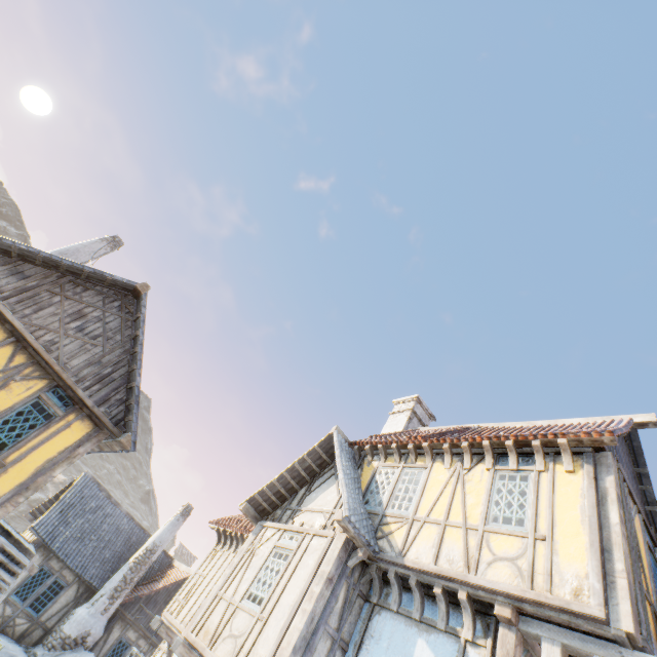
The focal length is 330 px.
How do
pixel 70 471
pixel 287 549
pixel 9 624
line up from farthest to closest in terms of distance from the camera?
1. pixel 70 471
2. pixel 9 624
3. pixel 287 549

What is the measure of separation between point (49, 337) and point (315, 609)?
9.00 metres

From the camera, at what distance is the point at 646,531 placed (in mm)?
6688

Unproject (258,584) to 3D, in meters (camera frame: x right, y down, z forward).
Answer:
(-1.68, 6.12, 7.85)

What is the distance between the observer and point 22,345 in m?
8.32

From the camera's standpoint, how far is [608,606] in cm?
461

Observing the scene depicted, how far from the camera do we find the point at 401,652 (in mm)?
5934

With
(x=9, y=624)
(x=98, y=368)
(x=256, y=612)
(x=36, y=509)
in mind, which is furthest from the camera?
(x=36, y=509)

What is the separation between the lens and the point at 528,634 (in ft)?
16.9

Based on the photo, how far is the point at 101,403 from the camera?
8906 mm

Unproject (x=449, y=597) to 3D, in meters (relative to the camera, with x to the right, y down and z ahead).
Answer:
(2.28, 5.09, 6.20)

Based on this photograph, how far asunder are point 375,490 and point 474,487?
269 cm

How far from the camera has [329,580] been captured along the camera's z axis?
6758mm

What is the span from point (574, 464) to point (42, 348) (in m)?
12.4

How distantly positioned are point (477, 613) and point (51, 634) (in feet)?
62.3

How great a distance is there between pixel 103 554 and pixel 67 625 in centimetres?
295

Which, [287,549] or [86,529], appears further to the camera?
[86,529]

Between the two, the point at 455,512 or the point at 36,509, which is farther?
the point at 36,509

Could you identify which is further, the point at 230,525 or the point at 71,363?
the point at 230,525

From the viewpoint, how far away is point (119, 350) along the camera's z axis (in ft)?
31.3

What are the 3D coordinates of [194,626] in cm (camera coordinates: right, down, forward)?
(-325, 723, 797)

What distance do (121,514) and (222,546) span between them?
10642 millimetres

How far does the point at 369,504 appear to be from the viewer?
855cm
